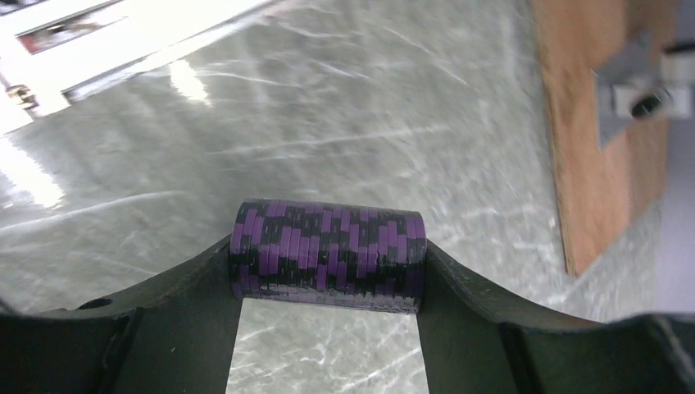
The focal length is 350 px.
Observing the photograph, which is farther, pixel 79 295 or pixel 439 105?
pixel 439 105

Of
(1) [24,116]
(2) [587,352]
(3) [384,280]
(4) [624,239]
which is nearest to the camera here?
(2) [587,352]

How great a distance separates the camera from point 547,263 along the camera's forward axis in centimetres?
45.4

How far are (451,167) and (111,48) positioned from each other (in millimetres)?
265

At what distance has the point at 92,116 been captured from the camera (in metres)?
0.18

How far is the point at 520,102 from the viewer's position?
13.49 inches

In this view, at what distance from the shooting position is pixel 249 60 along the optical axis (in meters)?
0.21

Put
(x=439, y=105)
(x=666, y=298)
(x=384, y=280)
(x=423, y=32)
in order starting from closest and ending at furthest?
(x=384, y=280) → (x=423, y=32) → (x=439, y=105) → (x=666, y=298)

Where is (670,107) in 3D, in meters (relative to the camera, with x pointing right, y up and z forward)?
(0.324, 0.092, 0.350)

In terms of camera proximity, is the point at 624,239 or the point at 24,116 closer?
the point at 24,116

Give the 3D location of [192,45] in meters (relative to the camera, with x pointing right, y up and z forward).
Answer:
(-0.092, 0.091, 0.209)

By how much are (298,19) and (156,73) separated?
91 mm

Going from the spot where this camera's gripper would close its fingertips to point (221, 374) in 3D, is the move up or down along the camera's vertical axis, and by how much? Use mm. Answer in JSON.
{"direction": "down", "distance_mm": 36}

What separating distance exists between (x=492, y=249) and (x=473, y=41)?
0.21 m

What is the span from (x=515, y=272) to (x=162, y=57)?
0.41 metres

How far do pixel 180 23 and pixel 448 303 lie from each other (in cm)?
21.4

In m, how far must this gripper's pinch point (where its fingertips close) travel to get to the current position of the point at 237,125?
0.12

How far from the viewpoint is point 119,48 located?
19.7cm

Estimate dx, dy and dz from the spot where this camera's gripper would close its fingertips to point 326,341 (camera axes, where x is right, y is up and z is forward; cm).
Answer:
(-1.1, -10.6, 15.8)

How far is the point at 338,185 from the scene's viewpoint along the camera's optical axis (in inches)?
10.61

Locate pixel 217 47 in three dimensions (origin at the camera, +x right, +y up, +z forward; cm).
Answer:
(-7.5, 8.8, 20.5)

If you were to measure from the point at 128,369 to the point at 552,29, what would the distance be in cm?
38.9

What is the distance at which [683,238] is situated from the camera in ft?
1.93

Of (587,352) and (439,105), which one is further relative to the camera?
(439,105)

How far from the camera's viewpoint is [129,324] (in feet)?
0.20

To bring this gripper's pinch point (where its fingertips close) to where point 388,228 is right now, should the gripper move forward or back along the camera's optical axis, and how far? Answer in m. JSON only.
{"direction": "back", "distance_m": 0.028}

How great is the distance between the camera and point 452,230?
34.6 cm
